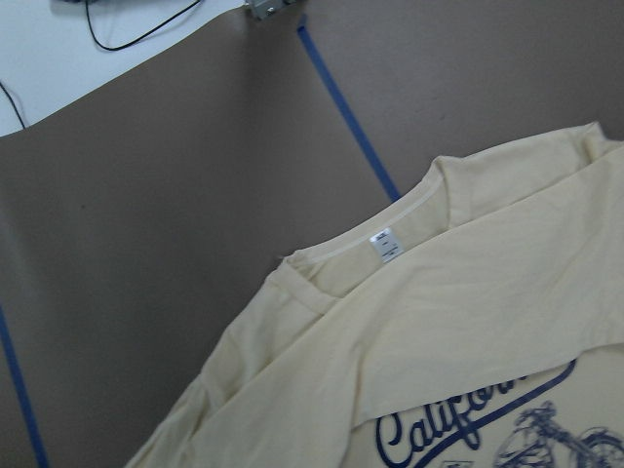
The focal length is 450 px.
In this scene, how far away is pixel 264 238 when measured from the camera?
424mm

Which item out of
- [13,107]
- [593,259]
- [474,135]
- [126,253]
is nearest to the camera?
[593,259]

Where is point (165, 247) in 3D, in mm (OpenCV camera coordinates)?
(-143, 14, 437)

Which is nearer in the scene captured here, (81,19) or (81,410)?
(81,410)

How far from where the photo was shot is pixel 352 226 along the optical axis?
41.4 cm

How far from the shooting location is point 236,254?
16.73 inches

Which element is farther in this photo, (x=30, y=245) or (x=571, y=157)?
(x=30, y=245)

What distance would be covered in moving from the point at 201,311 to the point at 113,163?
182 millimetres

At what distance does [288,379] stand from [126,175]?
259mm

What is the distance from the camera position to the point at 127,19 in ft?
2.01

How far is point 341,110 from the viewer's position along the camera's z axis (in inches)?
17.22

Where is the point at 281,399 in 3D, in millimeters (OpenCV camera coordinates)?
(-28, 145, 393)

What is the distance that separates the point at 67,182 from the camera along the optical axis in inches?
18.36

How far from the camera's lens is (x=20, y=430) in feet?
1.39

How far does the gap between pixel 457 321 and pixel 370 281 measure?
0.08 m

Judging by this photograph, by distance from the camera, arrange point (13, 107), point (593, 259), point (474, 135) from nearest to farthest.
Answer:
1. point (593, 259)
2. point (474, 135)
3. point (13, 107)

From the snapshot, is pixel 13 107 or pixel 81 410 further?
pixel 13 107

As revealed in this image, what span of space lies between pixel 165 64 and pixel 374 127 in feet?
0.77

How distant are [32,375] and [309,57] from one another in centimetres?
41.2

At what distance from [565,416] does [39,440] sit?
1.511 ft

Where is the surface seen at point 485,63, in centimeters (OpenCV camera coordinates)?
(16.2, -15.9, 42.5)

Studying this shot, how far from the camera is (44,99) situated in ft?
1.99

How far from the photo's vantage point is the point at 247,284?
1.371 ft
